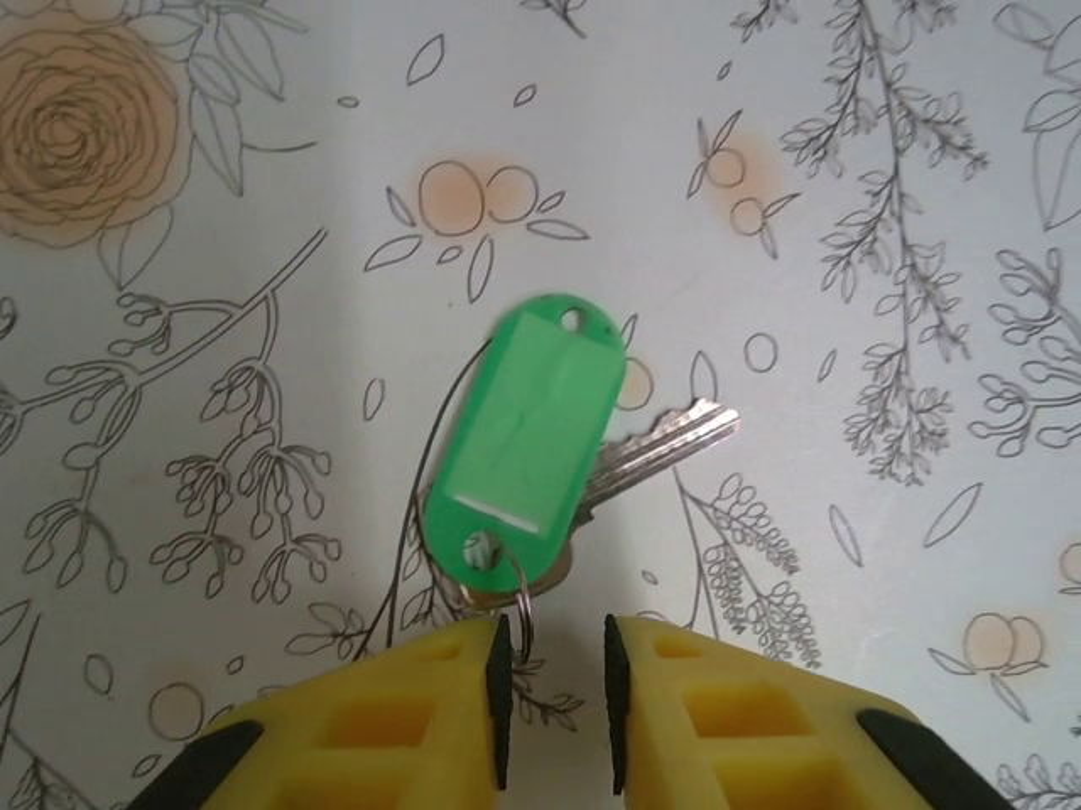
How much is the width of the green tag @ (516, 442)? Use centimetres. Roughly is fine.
2

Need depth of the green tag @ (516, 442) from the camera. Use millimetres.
104

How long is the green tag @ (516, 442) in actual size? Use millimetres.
50

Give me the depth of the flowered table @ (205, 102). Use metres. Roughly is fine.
0.11

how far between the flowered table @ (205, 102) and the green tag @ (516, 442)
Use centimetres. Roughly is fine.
8

